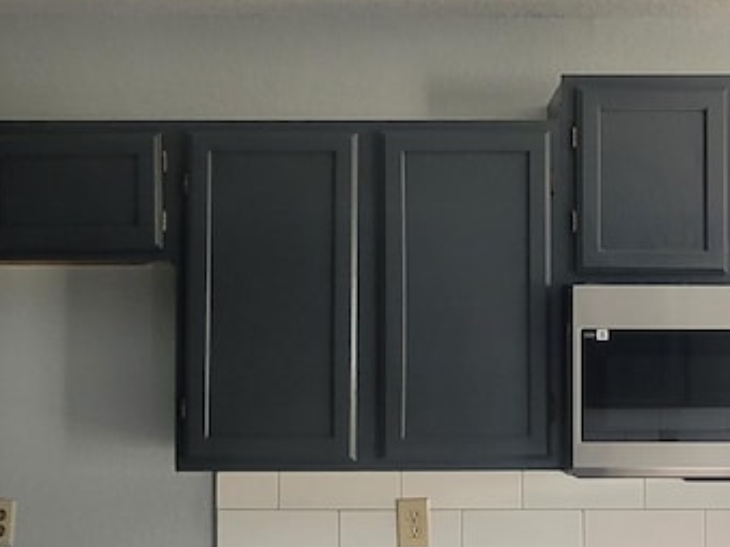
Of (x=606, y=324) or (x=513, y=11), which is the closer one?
(x=606, y=324)

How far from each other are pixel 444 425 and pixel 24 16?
1.35 m

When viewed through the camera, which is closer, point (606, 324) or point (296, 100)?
point (606, 324)

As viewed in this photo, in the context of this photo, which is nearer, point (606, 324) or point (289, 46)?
point (606, 324)

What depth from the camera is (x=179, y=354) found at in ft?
7.02

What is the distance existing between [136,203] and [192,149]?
155 mm

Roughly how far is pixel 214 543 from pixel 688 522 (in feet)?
3.52

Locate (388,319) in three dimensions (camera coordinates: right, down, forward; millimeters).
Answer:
(48, 92, 2112)

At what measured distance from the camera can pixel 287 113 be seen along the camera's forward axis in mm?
2455

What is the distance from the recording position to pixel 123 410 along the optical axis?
245cm

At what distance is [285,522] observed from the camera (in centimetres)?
241

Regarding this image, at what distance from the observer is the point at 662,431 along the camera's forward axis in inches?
79.5

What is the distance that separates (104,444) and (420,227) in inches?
35.9

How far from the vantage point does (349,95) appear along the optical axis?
2451 mm

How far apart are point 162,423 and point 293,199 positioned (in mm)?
650

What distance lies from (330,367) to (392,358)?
0.13 meters

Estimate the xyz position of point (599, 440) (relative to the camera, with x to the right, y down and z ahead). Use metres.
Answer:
(0.45, 0.32, 2.03)

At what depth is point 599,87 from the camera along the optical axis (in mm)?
2100

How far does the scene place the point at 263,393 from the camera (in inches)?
83.6

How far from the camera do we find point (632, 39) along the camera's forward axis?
241 cm

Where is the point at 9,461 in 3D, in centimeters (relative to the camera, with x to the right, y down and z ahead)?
(-80, 43, 247)
